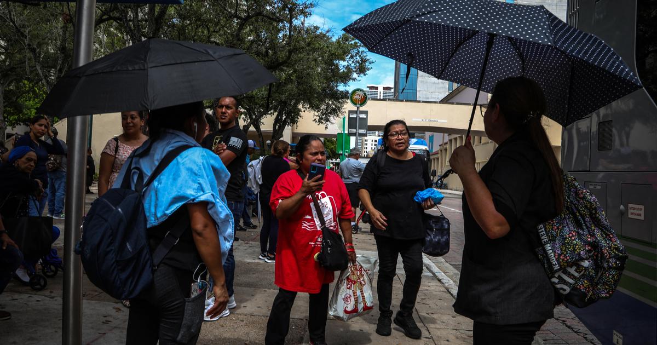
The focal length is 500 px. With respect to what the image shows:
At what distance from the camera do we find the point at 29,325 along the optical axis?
4066 mm

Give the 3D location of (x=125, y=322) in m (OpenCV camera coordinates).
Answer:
(-1.76, 1.30, 4.34)

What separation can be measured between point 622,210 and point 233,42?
36.5 feet

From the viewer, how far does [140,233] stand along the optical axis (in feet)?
6.82

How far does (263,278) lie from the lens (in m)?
6.39

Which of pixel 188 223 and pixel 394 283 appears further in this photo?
pixel 394 283

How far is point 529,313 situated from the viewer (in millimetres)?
2088

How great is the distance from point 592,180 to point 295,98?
54.9ft

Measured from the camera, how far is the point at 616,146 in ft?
10.1

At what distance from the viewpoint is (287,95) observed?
18688 mm

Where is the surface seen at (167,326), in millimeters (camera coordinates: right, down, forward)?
(-714, 682, 2223)

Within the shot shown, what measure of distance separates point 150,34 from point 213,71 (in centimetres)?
845

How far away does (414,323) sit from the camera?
4531 mm

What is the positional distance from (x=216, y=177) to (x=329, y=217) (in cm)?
150

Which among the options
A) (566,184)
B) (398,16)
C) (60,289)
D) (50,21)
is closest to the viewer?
(566,184)

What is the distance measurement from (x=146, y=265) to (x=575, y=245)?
1.79 metres

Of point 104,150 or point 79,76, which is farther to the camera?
point 104,150

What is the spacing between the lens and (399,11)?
9.25 ft

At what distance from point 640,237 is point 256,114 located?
2335 centimetres

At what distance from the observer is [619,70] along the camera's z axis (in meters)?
2.43

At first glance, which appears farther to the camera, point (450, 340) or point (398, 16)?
point (450, 340)

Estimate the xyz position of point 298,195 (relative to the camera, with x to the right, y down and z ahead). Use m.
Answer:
(-0.20, 0.16, 3.42)

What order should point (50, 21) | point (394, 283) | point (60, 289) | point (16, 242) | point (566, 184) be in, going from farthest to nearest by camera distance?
point (50, 21), point (394, 283), point (60, 289), point (16, 242), point (566, 184)
